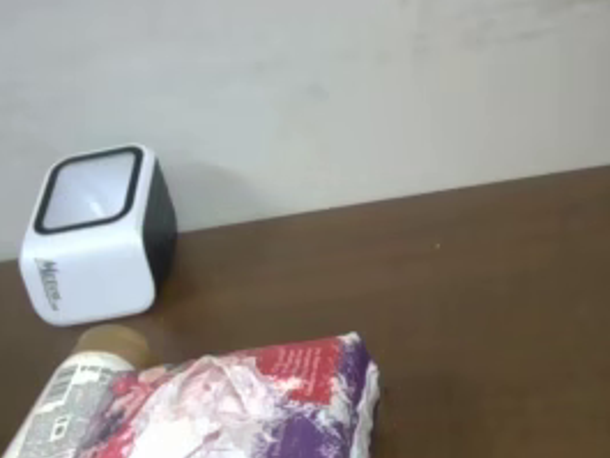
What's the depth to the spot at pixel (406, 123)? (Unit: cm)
60.1 centimeters
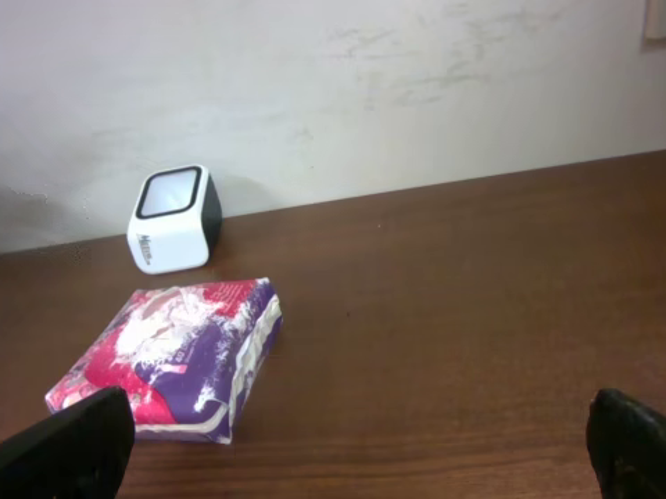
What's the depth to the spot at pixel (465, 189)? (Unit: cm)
58.0 centimeters
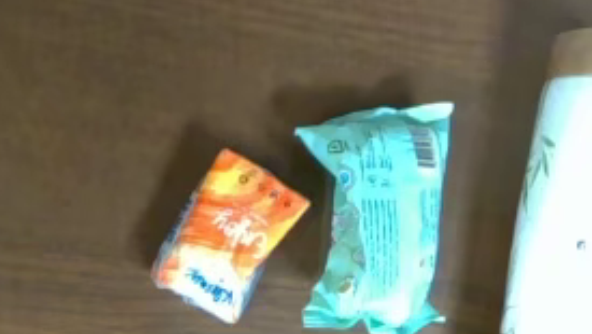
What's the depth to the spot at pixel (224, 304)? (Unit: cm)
34.1 centimeters
